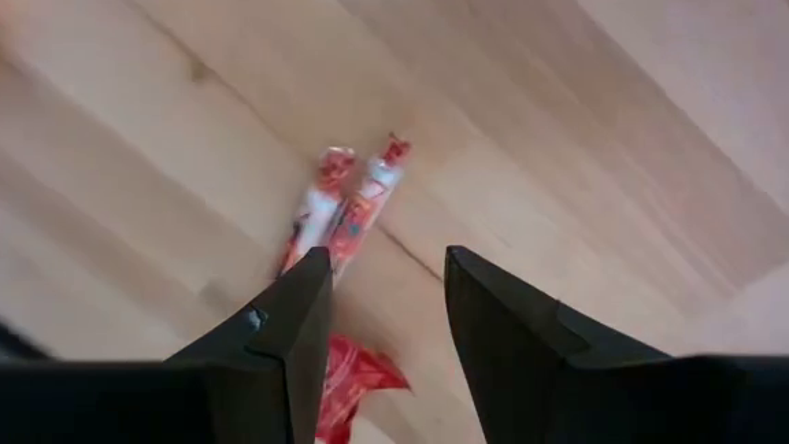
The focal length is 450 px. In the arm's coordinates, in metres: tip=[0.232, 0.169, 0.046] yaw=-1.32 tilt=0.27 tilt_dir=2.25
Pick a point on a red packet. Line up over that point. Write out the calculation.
Red packet: pixel (352, 376)
Going straight down, the gripper lands at: (422, 185)
Error right in the image ≈ -0.020 m
Error up in the image ≈ -0.079 m
Image right, in the arm's axes = (cos(yaw), sin(yaw)) = (cos(-1.32), sin(-1.32)) = (0.248, -0.969)
Image up, in the arm's axes = (-sin(yaw), cos(yaw)) = (0.969, 0.248)
Move = error right · image right + error up · image up = -0.020 · (0.248, -0.969) + (-0.079) · (0.969, 0.248) = (-0.082, 0.000) m
Target = tip + move = (0.232, 0.169) + (-0.082, 0.000) = (0.150, 0.169) m
Distance to move = √((-0.082)² + 0.000²) = 0.082 m
Lined up before moving (within 0.02 m)? 0.082 ≥ 0.02, so no
